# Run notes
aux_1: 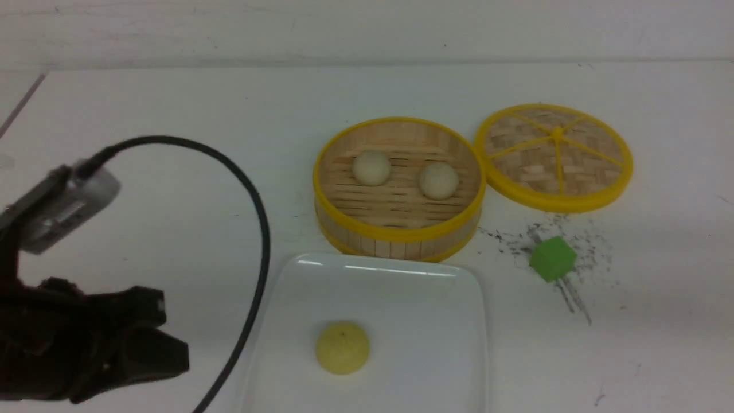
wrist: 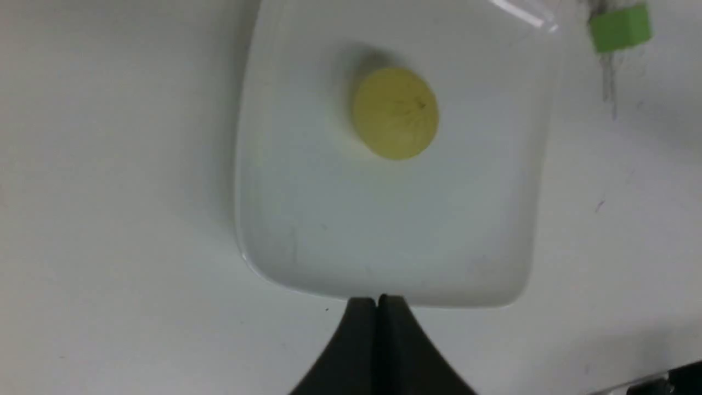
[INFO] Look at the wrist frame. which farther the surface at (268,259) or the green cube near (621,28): the green cube near (621,28)
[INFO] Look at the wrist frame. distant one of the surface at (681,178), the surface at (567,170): the surface at (681,178)
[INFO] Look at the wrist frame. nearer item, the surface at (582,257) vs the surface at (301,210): the surface at (301,210)
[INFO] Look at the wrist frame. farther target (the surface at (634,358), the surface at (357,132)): the surface at (634,358)
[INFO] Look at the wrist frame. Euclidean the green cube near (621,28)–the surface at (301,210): 33.7 cm
